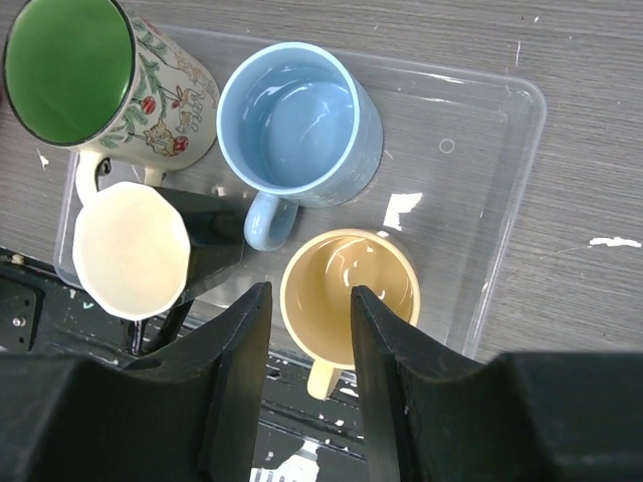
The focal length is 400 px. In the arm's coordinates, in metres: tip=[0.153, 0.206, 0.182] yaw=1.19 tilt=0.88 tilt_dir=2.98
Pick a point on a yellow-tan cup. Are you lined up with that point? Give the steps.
Yellow-tan cup: at (340, 260)
Spot straight below the gripper: (367, 263)
Offset right in the image ≈ -0.021 m
Offset up in the image ≈ 0.002 m
Image right, in the arm's axes = (cos(yaw), sin(yaw)) = (cos(1.19), sin(1.19)) = (0.372, 0.928)
Image up, in the arm's axes = (-sin(yaw), cos(yaw)) = (-0.928, 0.372)
Move = offset right × image right + offset up × image up = -0.021 × (0.372, 0.928) + 0.002 × (-0.928, 0.372) = (-0.010, -0.019) m
Goal = tip + move = (0.153, 0.206) + (-0.010, -0.019) = (0.143, 0.187) m
Distance to move = √((-0.010)² + (-0.019)²) = 0.021 m
Lined up (within 0.02 m)? 0.021 ≥ 0.02, so no
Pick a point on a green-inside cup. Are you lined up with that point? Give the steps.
Green-inside cup: at (67, 69)
Spot straight below the gripper: (367, 263)
Offset right in the image ≈ -0.204 m
Offset up in the image ≈ 0.140 m
Image right, in the arm's axes = (cos(yaw), sin(yaw)) = (cos(1.19), sin(1.19)) = (0.372, 0.928)
Image up, in the arm's axes = (-sin(yaw), cos(yaw)) = (-0.928, 0.372)
Move = offset right × image right + offset up × image up = -0.204 × (0.372, 0.928) + 0.140 × (-0.928, 0.372) = (-0.206, -0.137) m
Goal = tip + move = (0.153, 0.206) + (-0.206, -0.137) = (-0.053, 0.069) m
Distance to move = √((-0.206)² + (-0.137)²) = 0.247 m
Lined up (within 0.02 m)? 0.247 ≥ 0.02, so no
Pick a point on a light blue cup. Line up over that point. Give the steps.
Light blue cup: at (299, 126)
Spot straight below the gripper: (367, 263)
Offset right in the image ≈ -0.053 m
Offset up in the image ≈ 0.109 m
Image right, in the arm's axes = (cos(yaw), sin(yaw)) = (cos(1.19), sin(1.19)) = (0.372, 0.928)
Image up, in the arm's axes = (-sin(yaw), cos(yaw)) = (-0.928, 0.372)
Move = offset right × image right + offset up × image up = -0.053 × (0.372, 0.928) + 0.109 × (-0.928, 0.372) = (-0.121, -0.009) m
Goal = tip + move = (0.153, 0.206) + (-0.121, -0.009) = (0.032, 0.197) m
Distance to move = √((-0.121)² + (-0.009)²) = 0.121 m
Lined up to begin with (within 0.02 m)? 0.121 ≥ 0.02, so no
